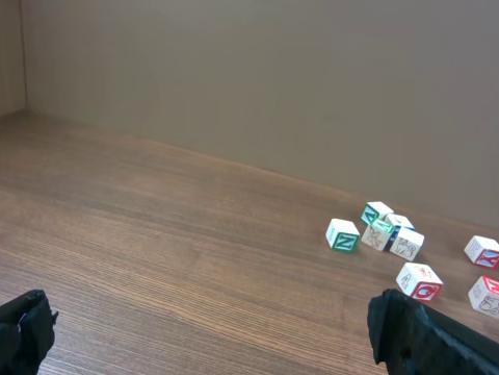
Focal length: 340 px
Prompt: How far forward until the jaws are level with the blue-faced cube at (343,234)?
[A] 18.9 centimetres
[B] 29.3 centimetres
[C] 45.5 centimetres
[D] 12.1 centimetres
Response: [B] 29.3 centimetres

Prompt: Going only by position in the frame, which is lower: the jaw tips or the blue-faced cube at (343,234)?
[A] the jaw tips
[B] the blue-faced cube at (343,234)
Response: [A] the jaw tips

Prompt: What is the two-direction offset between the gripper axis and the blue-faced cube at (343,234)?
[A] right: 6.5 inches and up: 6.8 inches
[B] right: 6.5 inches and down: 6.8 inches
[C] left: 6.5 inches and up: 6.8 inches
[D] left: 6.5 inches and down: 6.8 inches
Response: [B] right: 6.5 inches and down: 6.8 inches

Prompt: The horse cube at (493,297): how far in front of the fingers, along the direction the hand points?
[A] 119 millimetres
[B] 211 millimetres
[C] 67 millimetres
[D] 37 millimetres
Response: [B] 211 millimetres

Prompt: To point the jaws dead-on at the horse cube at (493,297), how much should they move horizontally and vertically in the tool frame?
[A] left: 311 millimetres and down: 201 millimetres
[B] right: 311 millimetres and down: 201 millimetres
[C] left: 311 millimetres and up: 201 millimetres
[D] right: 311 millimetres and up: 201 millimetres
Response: [B] right: 311 millimetres and down: 201 millimetres

